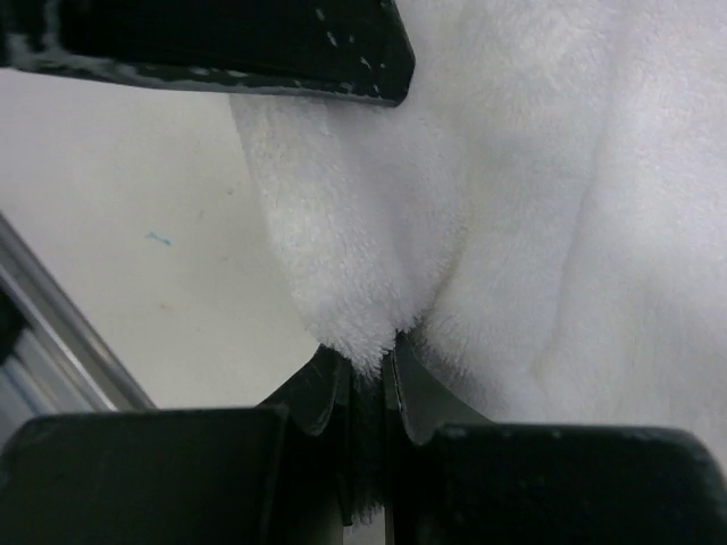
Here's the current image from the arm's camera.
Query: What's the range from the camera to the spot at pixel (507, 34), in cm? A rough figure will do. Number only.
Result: 13
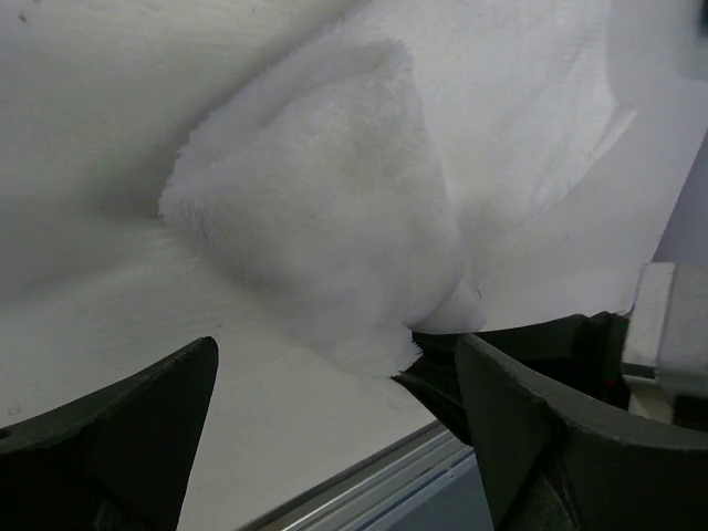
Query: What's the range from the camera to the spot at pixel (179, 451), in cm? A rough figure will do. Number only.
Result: 11
